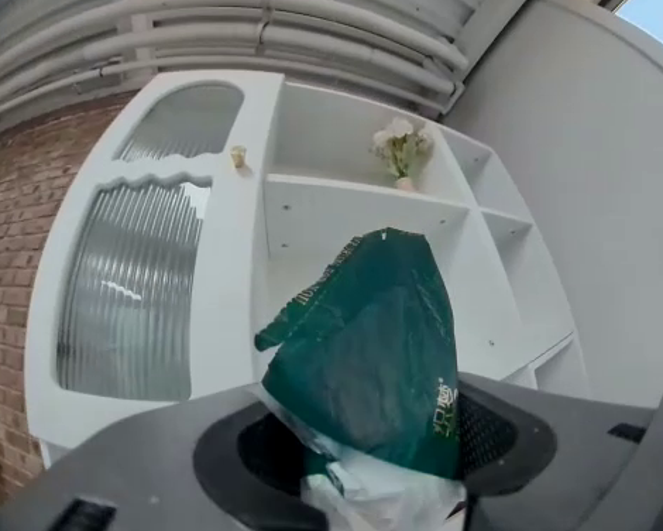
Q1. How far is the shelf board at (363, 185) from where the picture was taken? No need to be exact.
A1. around 33 centimetres

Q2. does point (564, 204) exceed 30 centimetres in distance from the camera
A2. yes

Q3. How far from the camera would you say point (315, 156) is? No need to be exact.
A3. around 61 centimetres

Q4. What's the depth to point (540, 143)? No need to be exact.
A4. around 57 centimetres

